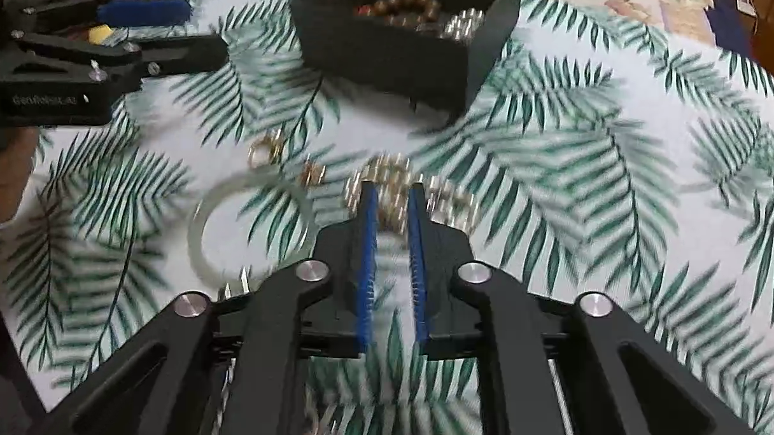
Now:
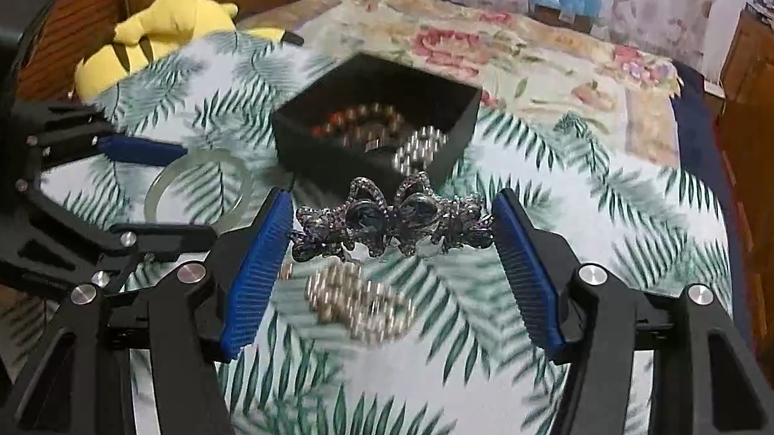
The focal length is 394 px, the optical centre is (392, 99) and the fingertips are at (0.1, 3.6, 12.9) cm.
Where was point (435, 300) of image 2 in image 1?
[501, 194]
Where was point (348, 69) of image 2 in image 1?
out of view
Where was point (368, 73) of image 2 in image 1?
out of view
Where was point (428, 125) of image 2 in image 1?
[468, 8]
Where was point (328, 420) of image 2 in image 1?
[380, 361]
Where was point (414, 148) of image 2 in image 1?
[456, 29]
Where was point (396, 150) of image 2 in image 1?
[436, 32]
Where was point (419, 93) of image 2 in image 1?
out of view
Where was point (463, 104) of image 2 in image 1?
out of view
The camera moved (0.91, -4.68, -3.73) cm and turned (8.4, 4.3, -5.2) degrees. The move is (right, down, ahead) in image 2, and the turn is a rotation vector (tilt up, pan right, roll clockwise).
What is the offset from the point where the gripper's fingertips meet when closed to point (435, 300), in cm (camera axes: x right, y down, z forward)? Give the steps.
Match in image 1: (501, 194)
Lens distortion: too large to triangulate
Depth ≈ 22.6 cm
Right of the camera ≈ 2.7 cm
Down from the camera ≈ 12.8 cm
Offset = (right, down, depth) − fingertips = (2.7, 12.8, 22.6) − (0.1, 3.6, 12.9) = (2.6, 9.2, 9.7) cm
Between the fingers? no
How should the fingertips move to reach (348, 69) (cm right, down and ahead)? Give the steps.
Match in image 1: out of view, so can't triangulate
Depth ≈ 37.0 cm
Right of the camera = (x − centre x) × depth ÷ focal length = (348 − 392) × 37.0 ÷ 394 = -4.1 cm
Down from the camera = (y − centre y) × depth ÷ focal length = (69 − 99) × 37.0 ÷ 394 = -2.8 cm
Offset = (right, down, depth) − fingertips = (-4.1, -2.8, 37.0) − (0.1, 3.6, 12.9) = (-4.2, -6.4, 24.1) cm
Between the fingers? no
